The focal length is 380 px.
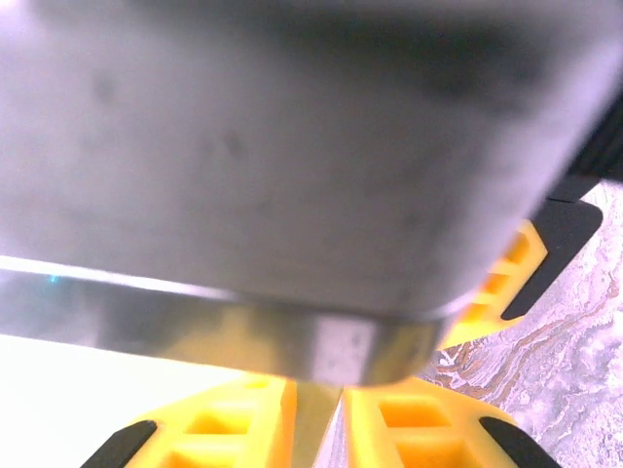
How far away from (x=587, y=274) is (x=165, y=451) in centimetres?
24.1

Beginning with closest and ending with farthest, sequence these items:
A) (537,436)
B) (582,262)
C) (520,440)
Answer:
(520,440)
(537,436)
(582,262)

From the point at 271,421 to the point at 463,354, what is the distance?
6.50 inches

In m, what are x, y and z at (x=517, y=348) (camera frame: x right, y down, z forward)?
(0.111, 0.062, 0.204)

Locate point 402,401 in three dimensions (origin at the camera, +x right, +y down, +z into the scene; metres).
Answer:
(0.017, 0.031, 0.071)

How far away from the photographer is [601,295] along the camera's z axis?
0.215 meters

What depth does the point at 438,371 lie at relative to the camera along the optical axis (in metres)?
0.198

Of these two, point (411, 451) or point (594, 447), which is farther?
point (594, 447)

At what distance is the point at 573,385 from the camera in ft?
0.669

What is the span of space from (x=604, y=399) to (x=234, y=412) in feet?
0.740

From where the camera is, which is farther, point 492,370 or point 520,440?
point 492,370

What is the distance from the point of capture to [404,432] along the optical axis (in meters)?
0.060

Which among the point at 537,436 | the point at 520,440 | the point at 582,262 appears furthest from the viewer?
the point at 582,262

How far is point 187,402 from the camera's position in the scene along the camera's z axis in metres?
0.071

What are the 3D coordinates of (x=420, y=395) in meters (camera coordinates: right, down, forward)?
(0.020, 0.030, 0.071)

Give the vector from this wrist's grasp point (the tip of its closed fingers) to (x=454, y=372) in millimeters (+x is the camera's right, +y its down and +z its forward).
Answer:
(73, 37, 105)

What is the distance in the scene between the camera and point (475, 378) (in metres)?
0.199

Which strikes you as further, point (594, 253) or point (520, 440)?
point (594, 253)

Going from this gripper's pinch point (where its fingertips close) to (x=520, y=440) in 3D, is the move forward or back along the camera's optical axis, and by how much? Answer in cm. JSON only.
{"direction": "back", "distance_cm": 3.7}

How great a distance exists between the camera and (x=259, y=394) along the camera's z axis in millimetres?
73

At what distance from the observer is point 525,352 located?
204 millimetres

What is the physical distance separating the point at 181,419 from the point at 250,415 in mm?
12

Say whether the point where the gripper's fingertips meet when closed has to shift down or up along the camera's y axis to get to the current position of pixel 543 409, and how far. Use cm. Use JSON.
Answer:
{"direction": "down", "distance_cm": 5.8}

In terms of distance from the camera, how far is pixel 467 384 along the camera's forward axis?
19.8 cm

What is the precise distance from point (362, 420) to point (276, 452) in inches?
0.59

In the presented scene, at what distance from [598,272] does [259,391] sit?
0.742 ft

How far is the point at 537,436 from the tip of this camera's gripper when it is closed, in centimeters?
17.1
